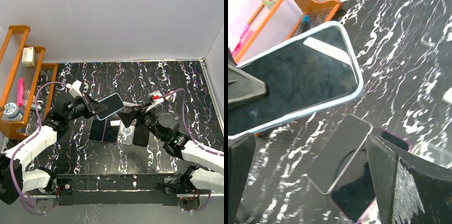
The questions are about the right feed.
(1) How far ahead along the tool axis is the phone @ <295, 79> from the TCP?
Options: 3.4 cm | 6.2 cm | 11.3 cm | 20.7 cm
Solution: 6.2 cm
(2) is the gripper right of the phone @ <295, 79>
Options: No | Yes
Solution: Yes
